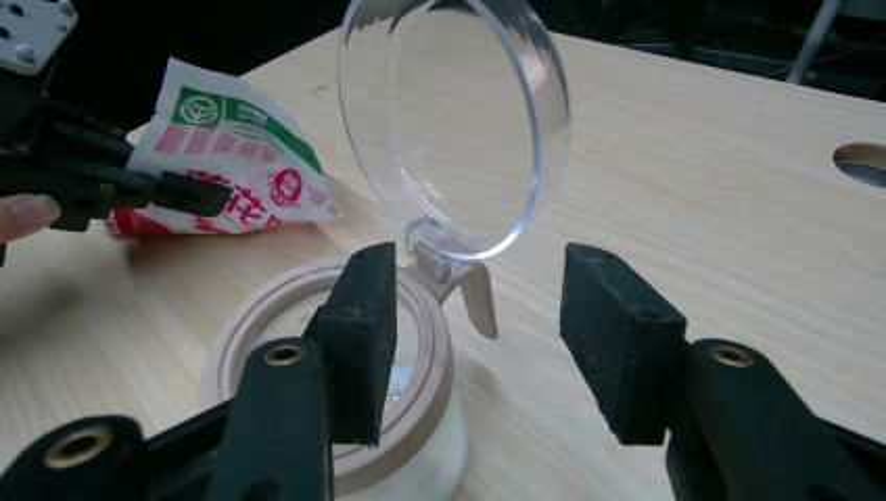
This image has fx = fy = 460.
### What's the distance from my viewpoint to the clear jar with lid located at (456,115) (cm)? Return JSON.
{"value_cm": 14.5}

